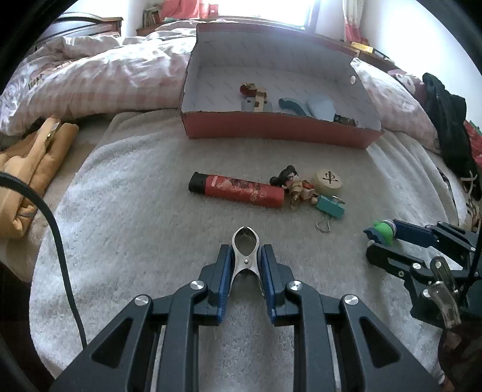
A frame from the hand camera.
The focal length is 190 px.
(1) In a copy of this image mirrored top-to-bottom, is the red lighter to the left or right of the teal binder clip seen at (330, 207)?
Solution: left
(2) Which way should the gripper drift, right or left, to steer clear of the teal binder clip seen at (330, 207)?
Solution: left
